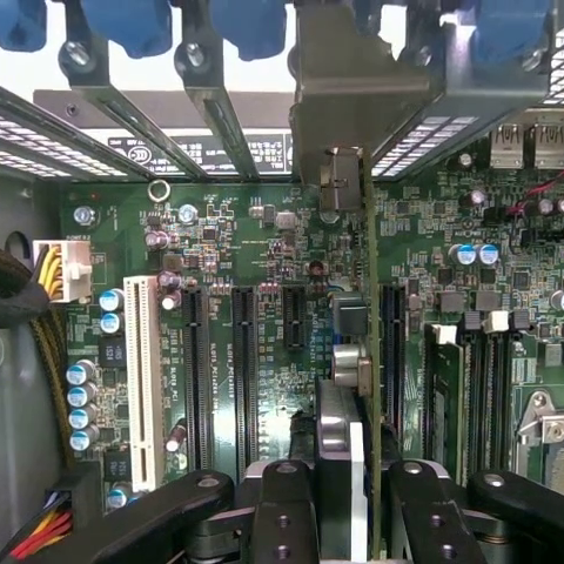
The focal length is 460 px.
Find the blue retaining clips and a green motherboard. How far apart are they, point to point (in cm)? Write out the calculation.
Blue retaining clips: pixel (134, 22), depth ≈ 7.1 cm
Green motherboard: pixel (269, 236), depth ≈ 19.2 cm
Difference in the image plane ≈ 2.2 cm
Depth difference = 19.2 - 7.1 = 12.1 cm
Total distance = √(difference in the image plane² + depth difference²) = √(2.2² + 12.1²) = 12.3 cm
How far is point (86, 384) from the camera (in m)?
0.188
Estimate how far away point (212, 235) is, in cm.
19.0
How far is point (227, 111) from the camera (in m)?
0.099
